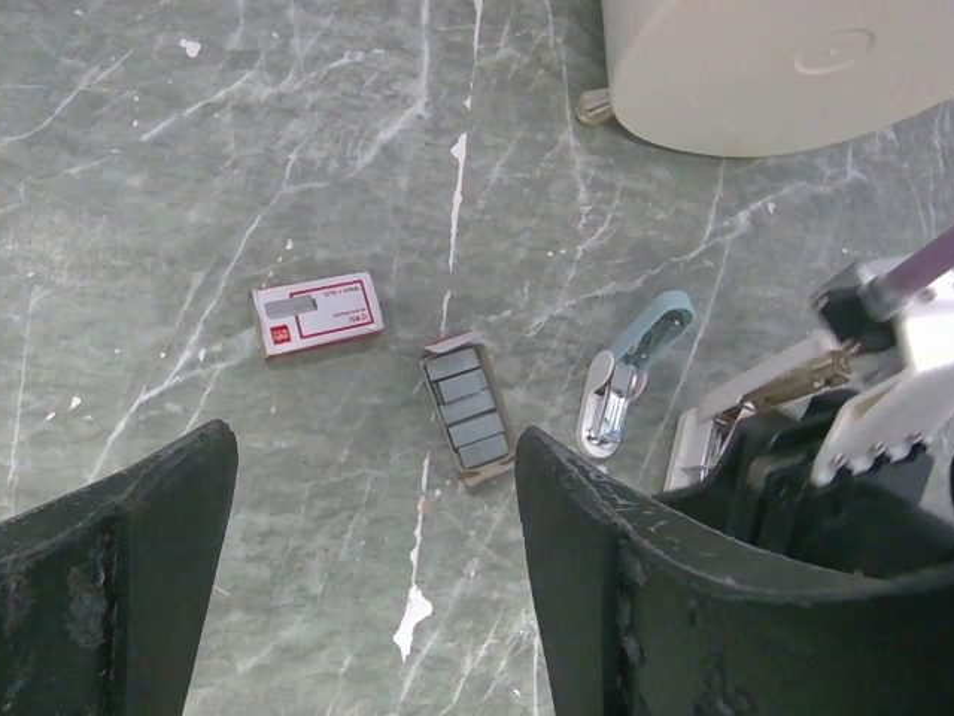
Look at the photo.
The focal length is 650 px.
**Question:** Would the hand remain short of the grey staple strip near 482,425 following a 12 inches forward move along its axis? Write 1 for yes and 0 for no.
**Answer:** 0

**Question:** Right or left: which way to slide the gripper toward the grey staple strip near 482,425?
**Answer:** I'm going with right.

